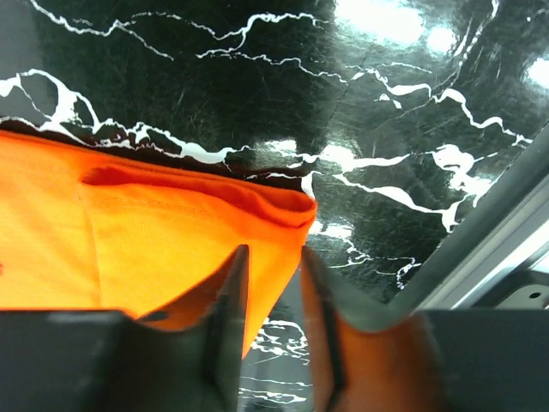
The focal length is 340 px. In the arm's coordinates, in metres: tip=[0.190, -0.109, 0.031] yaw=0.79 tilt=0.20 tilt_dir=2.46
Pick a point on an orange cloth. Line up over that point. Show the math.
Orange cloth: at (104, 231)
Spot straight below the gripper: (274, 233)
Error right in the image ≈ -0.084 m
Error up in the image ≈ -0.003 m
Image right, in the arm's axes = (cos(yaw), sin(yaw)) = (cos(0.79), sin(0.79)) = (0.704, 0.710)
Image up, in the arm's axes = (-sin(yaw), cos(yaw)) = (-0.710, 0.704)
Move = error right * image right + error up * image up = -0.084 * (0.704, 0.710) + (-0.003) * (-0.710, 0.704) = (-0.057, -0.062) m
Target = tip + move = (0.190, -0.109) + (-0.057, -0.062) = (0.133, -0.171) m
Length of the move = sqrt((-0.057)^2 + (-0.062)^2) = 0.084 m
Lined up before the move (within 0.02 m)? 0.084 >= 0.02, so no
